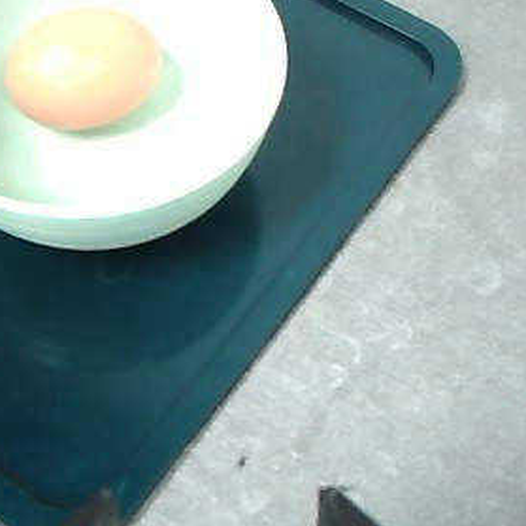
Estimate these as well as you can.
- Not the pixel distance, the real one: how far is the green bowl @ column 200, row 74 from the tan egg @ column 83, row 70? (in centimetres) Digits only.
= 4.5
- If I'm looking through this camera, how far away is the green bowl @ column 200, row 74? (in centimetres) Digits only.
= 32.4
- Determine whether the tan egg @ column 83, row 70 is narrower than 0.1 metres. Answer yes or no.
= yes
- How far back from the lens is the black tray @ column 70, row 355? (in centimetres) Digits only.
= 29.8
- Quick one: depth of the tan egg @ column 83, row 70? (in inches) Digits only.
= 12.1
